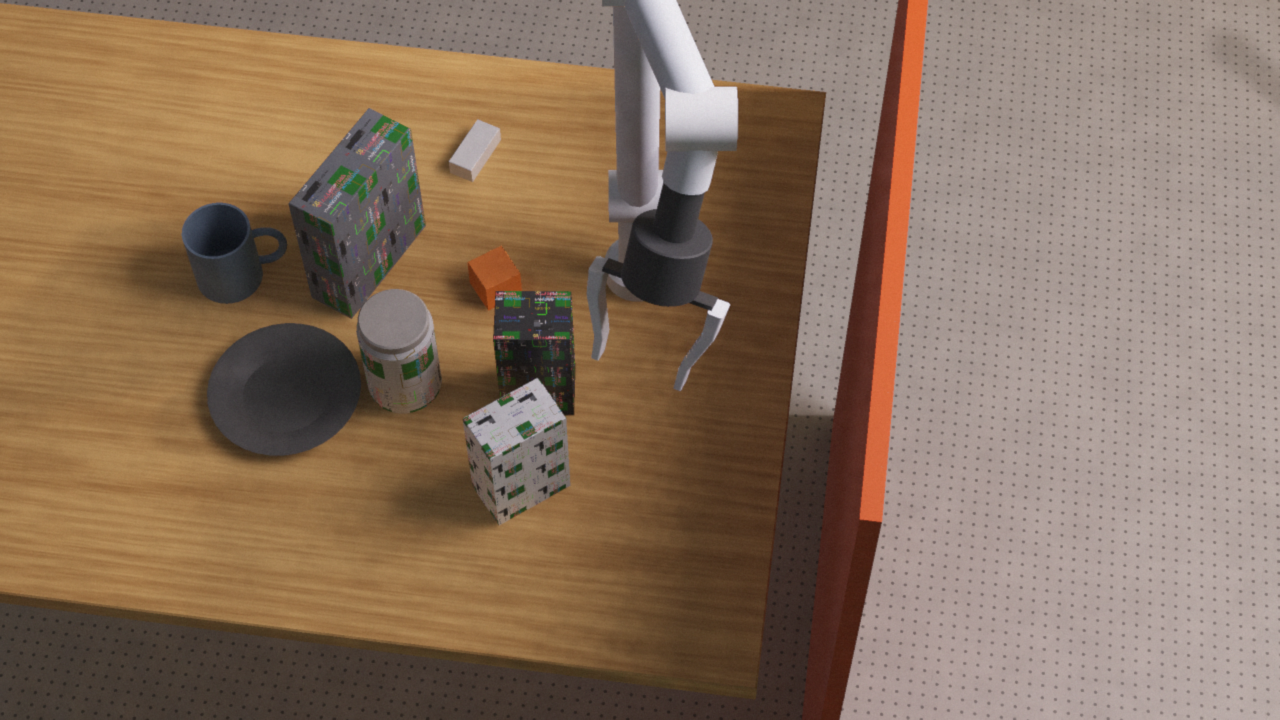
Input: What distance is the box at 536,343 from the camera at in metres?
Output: 2.31 meters
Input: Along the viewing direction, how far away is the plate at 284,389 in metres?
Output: 2.46 meters
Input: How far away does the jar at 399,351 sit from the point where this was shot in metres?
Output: 2.33 meters
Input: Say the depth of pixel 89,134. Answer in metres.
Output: 2.66 meters
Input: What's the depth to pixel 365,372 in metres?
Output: 2.42 meters
